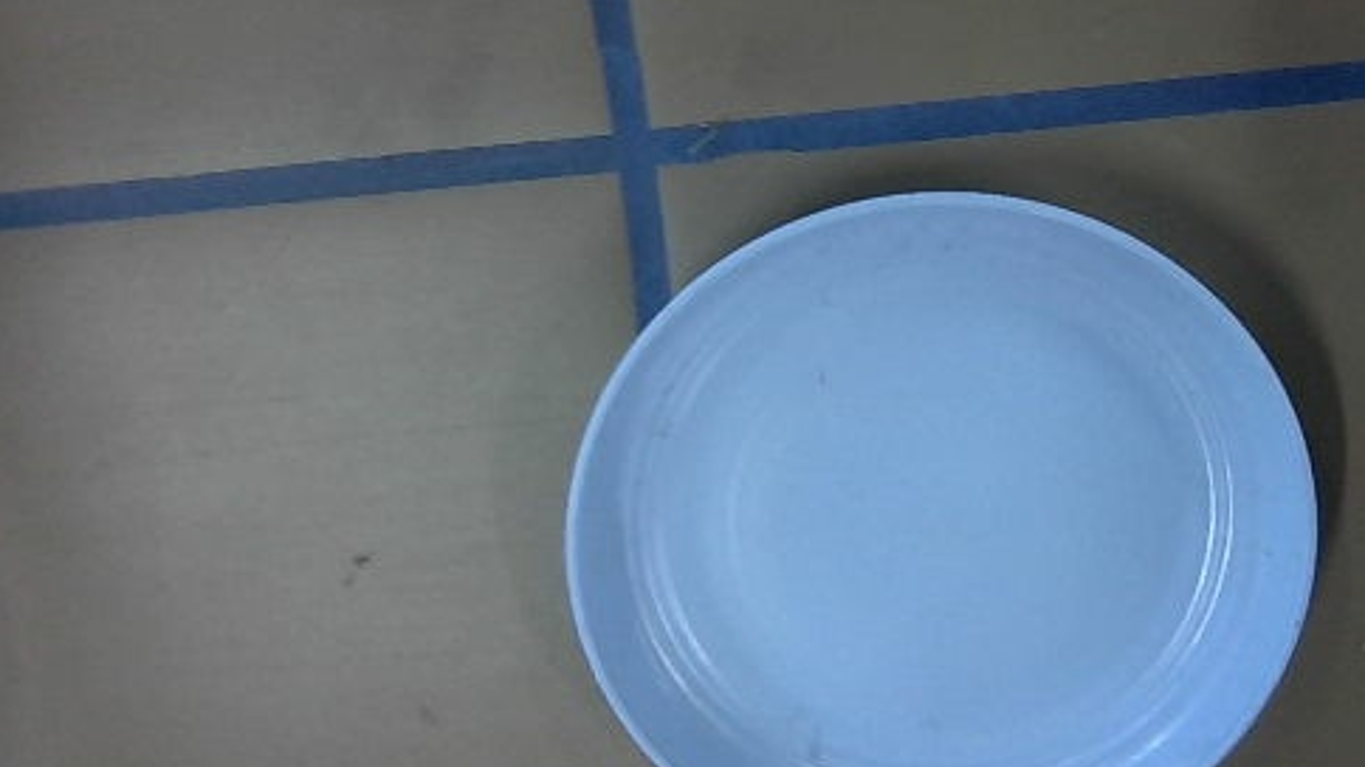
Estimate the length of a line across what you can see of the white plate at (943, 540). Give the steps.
Real size ≈ 20.0 cm
Edges: (568, 535), (1315, 535)
Size in the image = 1315 - 568 = 747 px
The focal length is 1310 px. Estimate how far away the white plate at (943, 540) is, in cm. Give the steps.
Distance = focal length × real size / size in the image = 1310 × 20.0 / 747 = 35.1 cm
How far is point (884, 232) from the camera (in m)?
0.337
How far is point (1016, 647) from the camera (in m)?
0.381
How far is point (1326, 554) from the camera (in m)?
0.378
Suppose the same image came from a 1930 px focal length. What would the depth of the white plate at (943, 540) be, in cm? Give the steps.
Distance = focal length × real size / size in the image = 1930 × 20.0 / 747 = 51.7 cm
